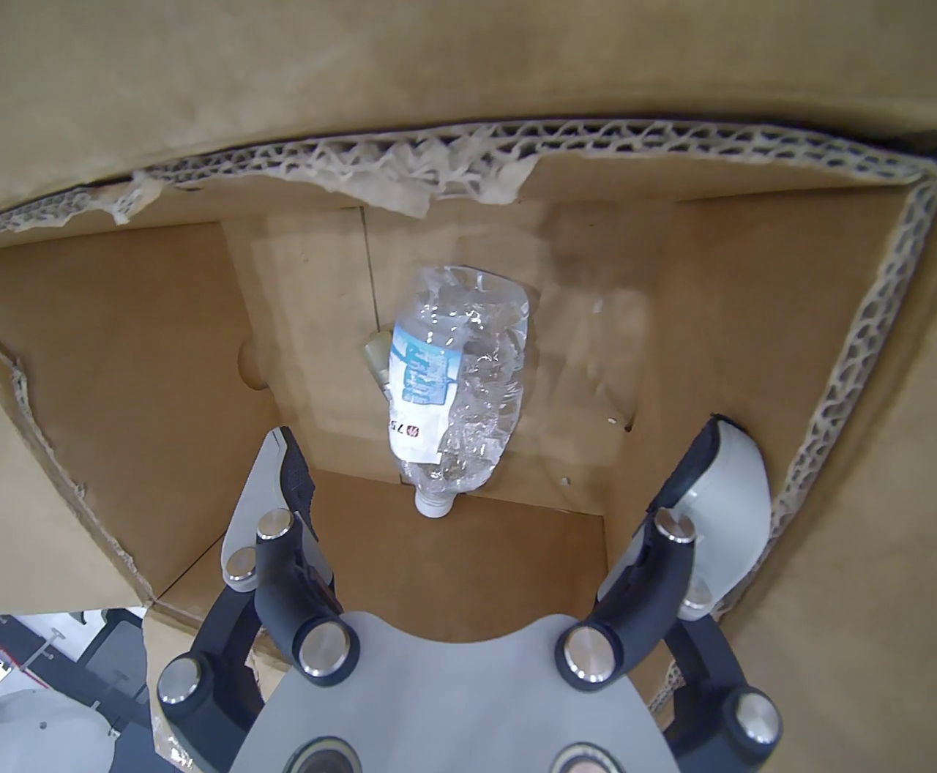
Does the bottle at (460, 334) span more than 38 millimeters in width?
Yes

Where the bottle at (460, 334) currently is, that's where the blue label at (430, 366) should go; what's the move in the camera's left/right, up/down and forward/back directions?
Right by 17 millimeters, up by 18 millimeters and back by 3 millimeters

